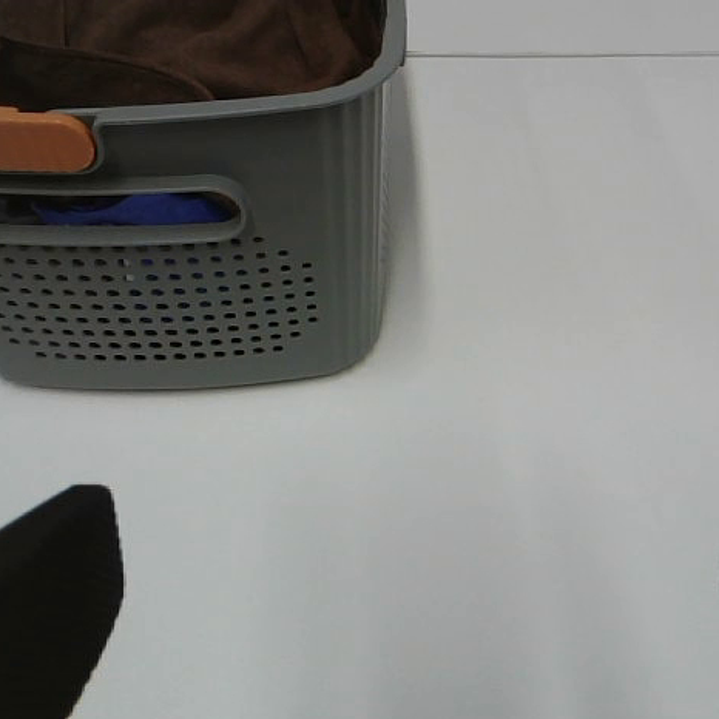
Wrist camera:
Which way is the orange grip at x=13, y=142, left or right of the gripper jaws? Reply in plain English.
To line up with the orange grip at x=13, y=142, the gripper must shift left.
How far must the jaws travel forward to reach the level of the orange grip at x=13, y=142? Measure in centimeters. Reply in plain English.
Projected onto the approach axis, the distance from the fingertips to the orange grip at x=13, y=142 comes to 19.8 cm.
